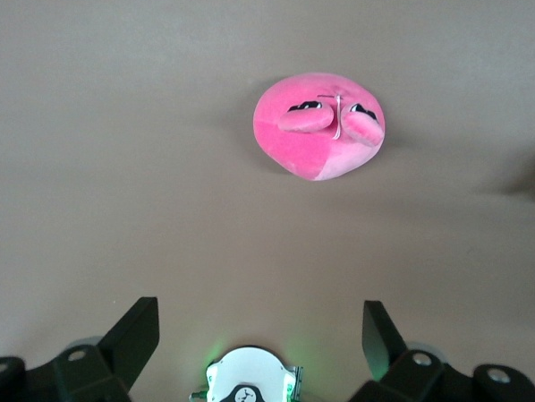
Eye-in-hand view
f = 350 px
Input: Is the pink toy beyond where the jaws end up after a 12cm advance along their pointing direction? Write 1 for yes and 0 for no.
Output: 1
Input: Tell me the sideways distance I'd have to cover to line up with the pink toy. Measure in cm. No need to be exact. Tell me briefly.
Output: Looks like 5cm right.
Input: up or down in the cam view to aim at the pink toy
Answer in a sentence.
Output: The answer is up.
